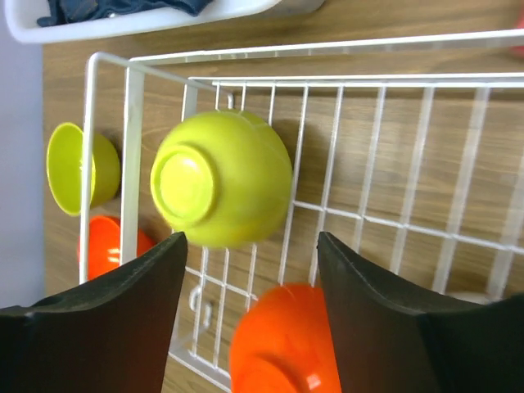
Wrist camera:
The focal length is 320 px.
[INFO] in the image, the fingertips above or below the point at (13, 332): above
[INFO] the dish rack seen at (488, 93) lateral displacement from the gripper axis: 15 cm to the right
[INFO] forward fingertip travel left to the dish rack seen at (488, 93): 10 cm
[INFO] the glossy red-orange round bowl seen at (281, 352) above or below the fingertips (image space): below
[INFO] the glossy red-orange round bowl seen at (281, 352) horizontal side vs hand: right
